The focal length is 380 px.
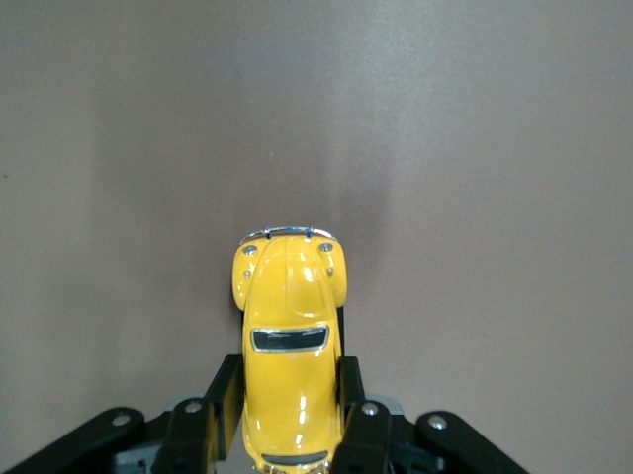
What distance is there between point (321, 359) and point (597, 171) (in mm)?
157

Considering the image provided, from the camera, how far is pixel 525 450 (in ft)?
0.621

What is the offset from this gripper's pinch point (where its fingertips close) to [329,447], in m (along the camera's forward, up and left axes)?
(-0.017, -0.021, -0.015)

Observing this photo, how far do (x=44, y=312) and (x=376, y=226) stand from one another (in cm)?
16.0

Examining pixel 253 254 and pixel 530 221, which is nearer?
pixel 253 254

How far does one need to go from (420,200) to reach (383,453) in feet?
0.381

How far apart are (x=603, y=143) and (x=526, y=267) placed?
0.068 m

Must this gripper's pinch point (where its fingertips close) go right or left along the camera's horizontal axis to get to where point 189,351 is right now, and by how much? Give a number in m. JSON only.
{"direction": "left", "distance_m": 0.050}

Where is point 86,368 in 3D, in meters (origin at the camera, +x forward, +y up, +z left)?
(0.179, -0.062, 0.110)

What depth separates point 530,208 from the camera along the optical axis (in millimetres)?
180

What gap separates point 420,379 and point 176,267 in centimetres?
12.8

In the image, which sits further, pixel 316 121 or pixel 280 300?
pixel 316 121

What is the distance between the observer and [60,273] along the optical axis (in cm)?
17.5

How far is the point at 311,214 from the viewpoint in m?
0.177

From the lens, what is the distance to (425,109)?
17.5cm

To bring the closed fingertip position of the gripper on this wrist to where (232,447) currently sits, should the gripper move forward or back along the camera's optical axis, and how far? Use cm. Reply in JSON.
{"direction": "forward", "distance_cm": 2.0}

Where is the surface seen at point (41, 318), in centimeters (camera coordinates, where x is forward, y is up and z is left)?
(17.7, -3.7, 13.0)

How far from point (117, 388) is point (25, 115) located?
0.132m

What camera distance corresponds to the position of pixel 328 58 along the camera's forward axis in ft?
0.565

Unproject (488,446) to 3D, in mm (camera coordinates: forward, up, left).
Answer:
(98, -54, -44)

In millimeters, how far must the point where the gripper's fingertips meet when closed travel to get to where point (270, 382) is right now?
26

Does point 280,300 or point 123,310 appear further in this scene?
point 123,310

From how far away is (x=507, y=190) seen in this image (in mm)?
179

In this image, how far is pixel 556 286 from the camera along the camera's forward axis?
7.22 inches

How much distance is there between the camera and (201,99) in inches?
6.76
